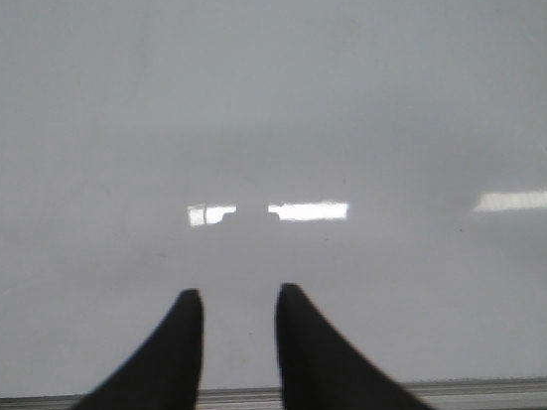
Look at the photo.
(1) my fingertips and the whiteboard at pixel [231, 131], less than 8 cm apart? Reply YES or NO.
Solution: NO
